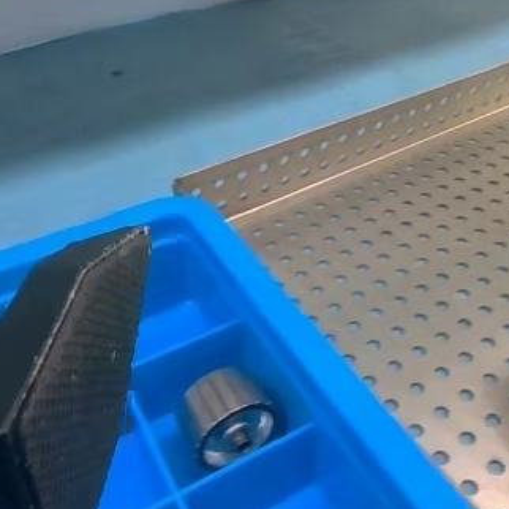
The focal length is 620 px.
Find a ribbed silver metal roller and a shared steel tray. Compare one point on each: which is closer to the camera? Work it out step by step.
Ribbed silver metal roller: pixel (231, 418), depth ~ 21.9 cm
Shared steel tray: pixel (395, 215), depth ~ 37.3 cm
Depths: 21.9 < 37.3
Closer to the camera: ribbed silver metal roller
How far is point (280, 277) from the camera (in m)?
0.332
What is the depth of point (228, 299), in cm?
26.4
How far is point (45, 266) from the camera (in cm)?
8.3
